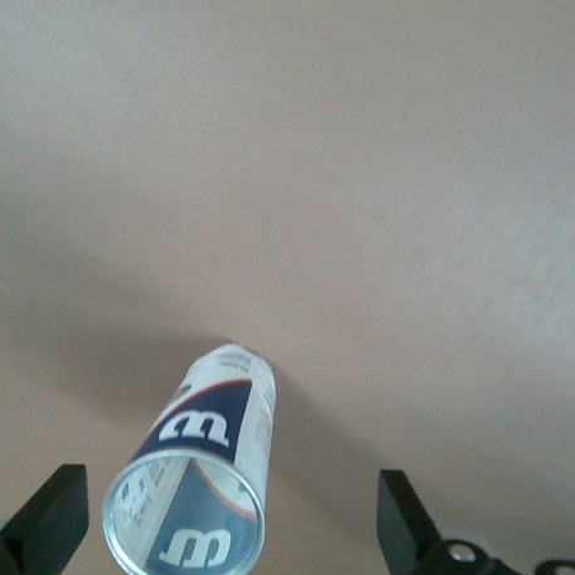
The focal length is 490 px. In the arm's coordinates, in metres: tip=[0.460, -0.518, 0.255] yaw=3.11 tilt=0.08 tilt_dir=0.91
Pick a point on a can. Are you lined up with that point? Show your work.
Can: at (205, 450)
Where the gripper would land: (266, 337)
Error right in the picture ≈ -0.022 m
Error up in the picture ≈ -0.019 m
Picture right, in the arm's axes = (cos(yaw), sin(yaw)) = (cos(3.11), sin(3.11)) = (-1.000, 0.032)
Picture up, in the arm's axes = (-sin(yaw), cos(yaw)) = (-0.032, -1.000)
Move = error right · picture right + error up · picture up = -0.022 · (-1.000, 0.032) + (-0.019) · (-0.032, -1.000) = (0.023, 0.018) m
Goal = tip + move = (0.460, -0.518) + (0.023, 0.018) = (0.483, -0.500) m
Length of the move = √(0.023² + 0.018²) = 0.029 m
Lined up (within 0.02 m)? 0.029 ≥ 0.02, so no
